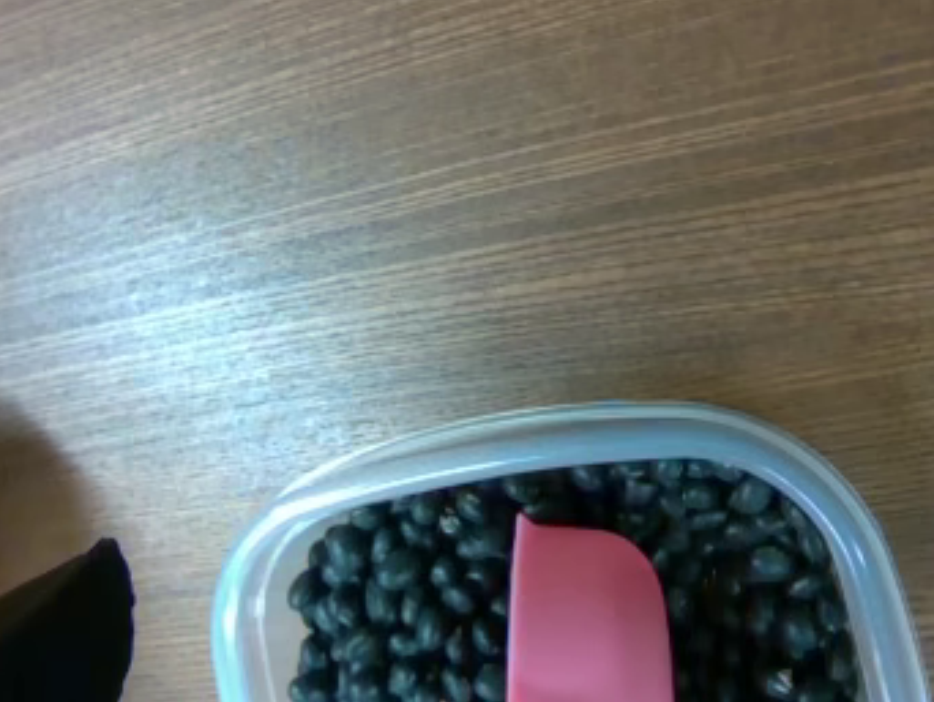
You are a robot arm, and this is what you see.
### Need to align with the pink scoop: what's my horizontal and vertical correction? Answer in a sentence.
To line the gripper up with the pink scoop, it should move 0.6 centimeters right and 8.0 centimeters down.

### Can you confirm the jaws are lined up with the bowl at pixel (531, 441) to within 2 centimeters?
No

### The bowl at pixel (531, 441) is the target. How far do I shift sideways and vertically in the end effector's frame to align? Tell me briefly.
Move the gripper 0.7 centimeters left and 4.2 centimeters down.

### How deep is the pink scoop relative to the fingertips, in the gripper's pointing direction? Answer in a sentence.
The gripper's remaining advance to be level with the pink scoop is 6.3 centimeters.

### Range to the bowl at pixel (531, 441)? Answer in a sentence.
The camera depth at the bowl at pixel (531, 441) is 19.4 centimeters.

